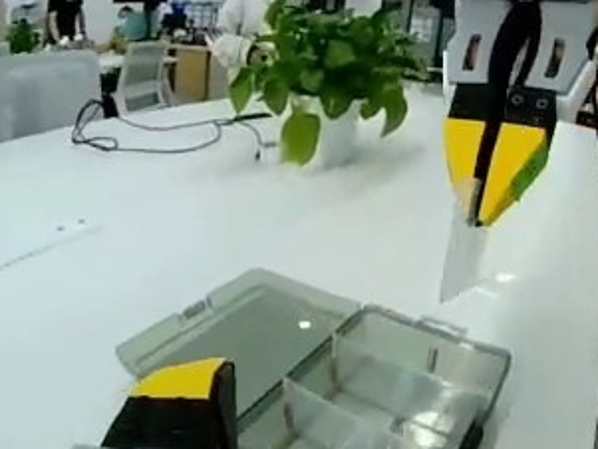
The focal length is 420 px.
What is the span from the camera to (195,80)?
4473 mm

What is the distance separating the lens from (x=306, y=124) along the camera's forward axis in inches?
26.45

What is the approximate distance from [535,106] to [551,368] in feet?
0.787

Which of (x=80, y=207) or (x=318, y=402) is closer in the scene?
(x=318, y=402)

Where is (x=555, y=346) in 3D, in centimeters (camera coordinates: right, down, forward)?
(21.6, 11.6, 30.8)

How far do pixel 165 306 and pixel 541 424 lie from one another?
32.6cm

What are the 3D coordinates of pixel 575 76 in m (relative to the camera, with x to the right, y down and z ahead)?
(0.122, -0.067, 0.150)

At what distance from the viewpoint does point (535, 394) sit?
264mm

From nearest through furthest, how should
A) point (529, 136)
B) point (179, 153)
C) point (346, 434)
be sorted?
point (529, 136), point (346, 434), point (179, 153)

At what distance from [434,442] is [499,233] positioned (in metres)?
0.361

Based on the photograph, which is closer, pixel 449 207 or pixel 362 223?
pixel 362 223

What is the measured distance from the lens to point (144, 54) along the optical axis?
272.0cm

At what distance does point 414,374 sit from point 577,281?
10.02 inches

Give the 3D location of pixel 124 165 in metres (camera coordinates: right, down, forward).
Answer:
(-0.328, -0.094, 0.718)

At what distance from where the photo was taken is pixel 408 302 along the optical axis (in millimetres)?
386

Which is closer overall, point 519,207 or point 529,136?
point 529,136

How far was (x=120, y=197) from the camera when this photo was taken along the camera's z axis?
59.5 centimetres

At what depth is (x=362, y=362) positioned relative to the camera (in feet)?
1.002

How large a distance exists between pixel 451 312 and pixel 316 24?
535 millimetres

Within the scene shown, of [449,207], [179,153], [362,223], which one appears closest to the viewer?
[362,223]

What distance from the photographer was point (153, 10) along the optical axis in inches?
130.03

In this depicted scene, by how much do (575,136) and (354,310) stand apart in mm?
1312

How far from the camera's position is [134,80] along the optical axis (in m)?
2.701
